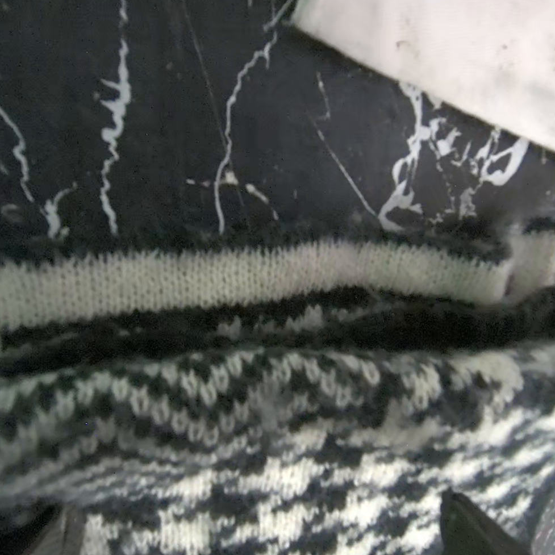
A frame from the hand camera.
Input: In the gripper's own frame, what's the up/down move from the current aim to the long knitted black-and-white scarf?
A. 32mm up B. 32mm down
Output: A
Input: How far across, left or right, is the long knitted black-and-white scarf from the jaws?
Output: 3mm to the left.
